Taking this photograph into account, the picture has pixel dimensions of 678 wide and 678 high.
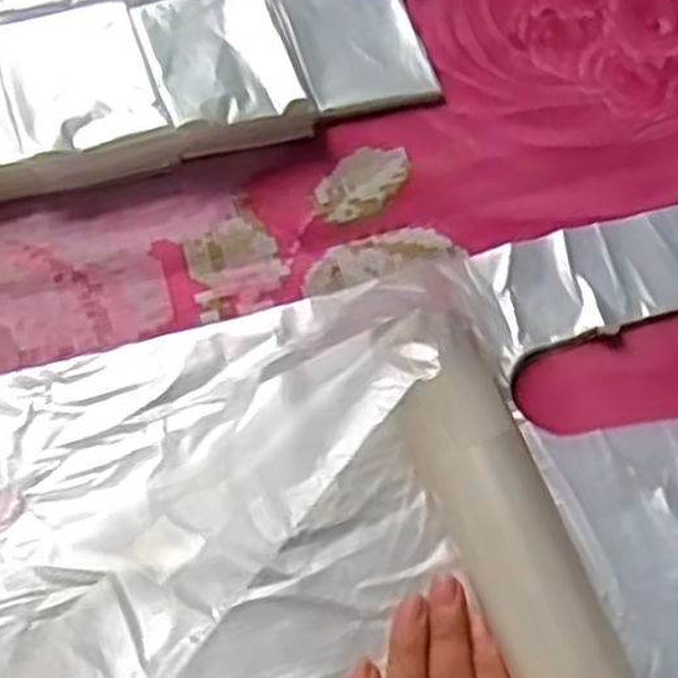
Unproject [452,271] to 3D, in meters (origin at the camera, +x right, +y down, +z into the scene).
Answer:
(0.049, -0.029, 0.423)

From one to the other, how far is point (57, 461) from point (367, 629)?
0.14 m

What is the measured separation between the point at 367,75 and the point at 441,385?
186mm

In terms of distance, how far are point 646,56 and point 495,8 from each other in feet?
0.27

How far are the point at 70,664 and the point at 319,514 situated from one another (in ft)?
0.34

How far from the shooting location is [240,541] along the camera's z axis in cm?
34.0

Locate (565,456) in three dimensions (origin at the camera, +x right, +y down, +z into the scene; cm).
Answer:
(8.9, 4.6, 39.0)

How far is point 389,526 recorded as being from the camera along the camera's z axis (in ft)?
1.25

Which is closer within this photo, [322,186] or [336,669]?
[336,669]

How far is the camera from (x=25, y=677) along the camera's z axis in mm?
338

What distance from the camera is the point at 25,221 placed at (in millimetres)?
445

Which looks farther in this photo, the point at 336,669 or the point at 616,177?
the point at 616,177

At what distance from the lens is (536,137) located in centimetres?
46.8

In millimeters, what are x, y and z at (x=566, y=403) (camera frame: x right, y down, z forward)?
(93, 27, 404)

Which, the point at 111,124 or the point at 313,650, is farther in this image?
the point at 111,124

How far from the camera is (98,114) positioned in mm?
442

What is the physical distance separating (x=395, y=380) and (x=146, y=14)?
0.23 meters

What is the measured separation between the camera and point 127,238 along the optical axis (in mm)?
442

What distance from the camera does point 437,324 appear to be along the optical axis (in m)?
0.38

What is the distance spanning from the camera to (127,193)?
0.45 m

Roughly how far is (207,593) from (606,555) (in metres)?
0.15
